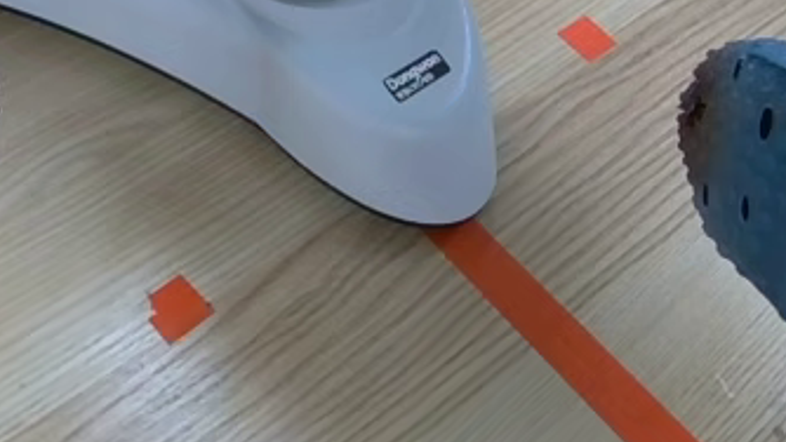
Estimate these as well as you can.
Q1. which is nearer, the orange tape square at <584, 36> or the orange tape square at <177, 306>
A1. The orange tape square at <177, 306>

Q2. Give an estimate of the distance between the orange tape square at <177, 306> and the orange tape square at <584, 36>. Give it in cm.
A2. 21.5 centimetres

